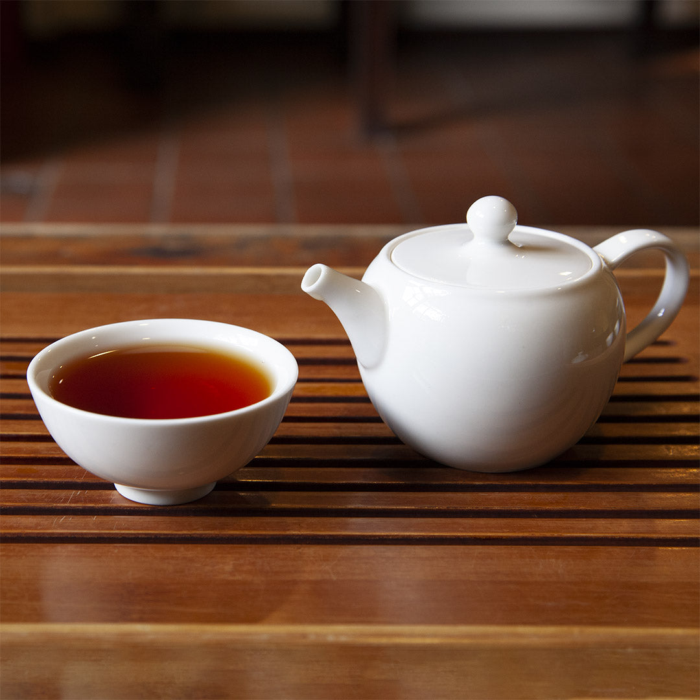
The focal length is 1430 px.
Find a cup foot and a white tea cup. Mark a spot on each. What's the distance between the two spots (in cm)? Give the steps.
Cup foot: at (164, 494), depth ≈ 49.6 cm
White tea cup: at (165, 440), depth ≈ 46.3 cm
Difference in the image plane ≈ 2.1 cm
Depth difference = 49.6 - 46.3 = 3.3 cm
Total distance = √(difference in the image plane² + depth difference²) = √(2.1² + 3.3²) = 3.9 cm
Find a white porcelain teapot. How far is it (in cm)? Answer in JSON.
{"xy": [495, 334], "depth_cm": 48.8}
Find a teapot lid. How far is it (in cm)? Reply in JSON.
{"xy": [491, 252], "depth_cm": 51.1}
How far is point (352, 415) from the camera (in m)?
0.571
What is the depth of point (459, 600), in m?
0.459
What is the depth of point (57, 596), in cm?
45.6
